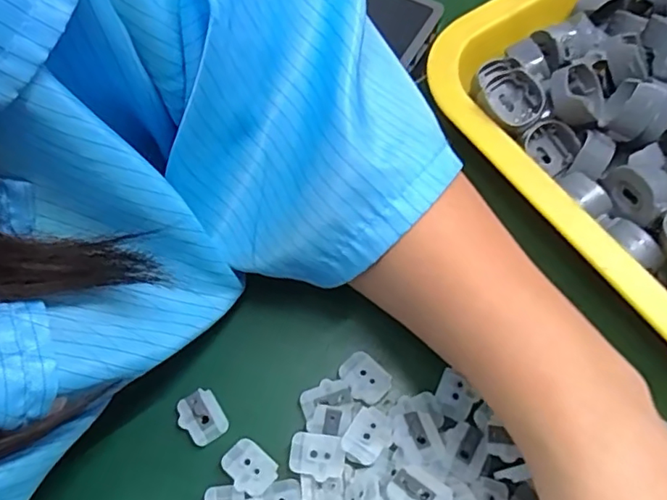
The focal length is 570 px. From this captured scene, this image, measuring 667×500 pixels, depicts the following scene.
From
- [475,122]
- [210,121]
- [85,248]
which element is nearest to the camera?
[85,248]

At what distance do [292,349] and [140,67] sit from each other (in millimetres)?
132

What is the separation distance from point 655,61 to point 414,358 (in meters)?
0.18

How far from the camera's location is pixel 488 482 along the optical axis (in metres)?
0.22

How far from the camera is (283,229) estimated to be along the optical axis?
0.730 ft

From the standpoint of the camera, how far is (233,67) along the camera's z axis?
0.667 feet

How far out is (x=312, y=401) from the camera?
0.24 meters

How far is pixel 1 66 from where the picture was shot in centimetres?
14.3

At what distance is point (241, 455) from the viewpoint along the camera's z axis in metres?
0.23

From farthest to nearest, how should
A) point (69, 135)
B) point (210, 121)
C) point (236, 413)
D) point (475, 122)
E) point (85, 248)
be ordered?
point (475, 122) → point (236, 413) → point (210, 121) → point (85, 248) → point (69, 135)

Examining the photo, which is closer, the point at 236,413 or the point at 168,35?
the point at 168,35

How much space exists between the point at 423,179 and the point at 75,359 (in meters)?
0.14

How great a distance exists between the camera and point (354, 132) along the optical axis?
0.21m

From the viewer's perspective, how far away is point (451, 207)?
21.3 centimetres

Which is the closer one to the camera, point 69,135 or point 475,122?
point 69,135

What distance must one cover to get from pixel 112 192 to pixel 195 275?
0.06m

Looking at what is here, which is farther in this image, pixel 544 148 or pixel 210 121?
pixel 544 148

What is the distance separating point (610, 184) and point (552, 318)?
98 millimetres

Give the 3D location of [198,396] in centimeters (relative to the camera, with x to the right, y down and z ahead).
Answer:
(-5.8, 6.2, 23.9)

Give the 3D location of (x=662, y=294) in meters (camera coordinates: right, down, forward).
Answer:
(0.131, 0.018, 0.229)

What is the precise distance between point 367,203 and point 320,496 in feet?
0.38

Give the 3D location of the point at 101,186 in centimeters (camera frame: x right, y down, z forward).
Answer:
(-7.5, -2.1, 18.2)

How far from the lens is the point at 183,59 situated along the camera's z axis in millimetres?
201
